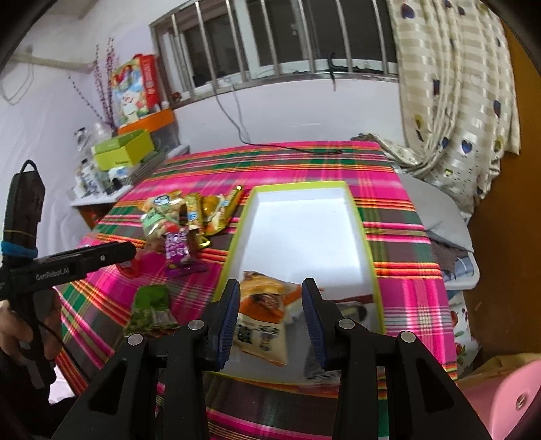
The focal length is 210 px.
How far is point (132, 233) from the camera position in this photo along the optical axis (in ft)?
1.230

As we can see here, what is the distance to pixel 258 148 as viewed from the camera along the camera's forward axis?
0.615 metres

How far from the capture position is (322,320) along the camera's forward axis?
0.082m

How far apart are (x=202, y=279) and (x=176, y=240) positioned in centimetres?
6.3

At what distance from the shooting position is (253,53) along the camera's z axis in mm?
649

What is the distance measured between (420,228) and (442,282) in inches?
3.92

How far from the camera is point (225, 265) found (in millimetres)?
222

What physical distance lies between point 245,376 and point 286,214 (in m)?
0.234

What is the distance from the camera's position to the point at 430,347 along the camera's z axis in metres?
0.131

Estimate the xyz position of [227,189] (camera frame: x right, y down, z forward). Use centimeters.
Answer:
(-9.0, -8.6, 42.9)

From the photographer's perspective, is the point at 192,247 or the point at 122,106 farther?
the point at 122,106

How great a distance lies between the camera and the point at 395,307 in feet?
0.583

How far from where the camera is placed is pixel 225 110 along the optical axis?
0.794 m

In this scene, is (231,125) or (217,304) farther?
(231,125)

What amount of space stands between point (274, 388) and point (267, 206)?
26.8 cm

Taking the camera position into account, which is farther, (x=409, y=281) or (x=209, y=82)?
(x=209, y=82)

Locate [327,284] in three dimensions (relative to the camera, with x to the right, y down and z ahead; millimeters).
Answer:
(63, 60, 217)
